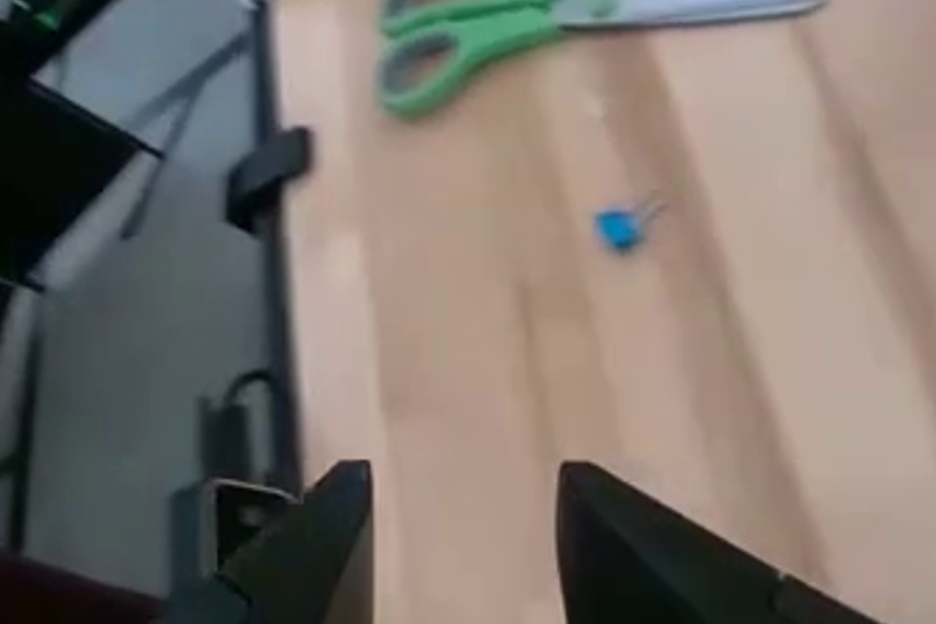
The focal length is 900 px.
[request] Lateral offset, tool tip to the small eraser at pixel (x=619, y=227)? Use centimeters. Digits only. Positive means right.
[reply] 7.2
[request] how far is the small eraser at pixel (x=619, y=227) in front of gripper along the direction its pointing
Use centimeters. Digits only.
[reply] 20.3
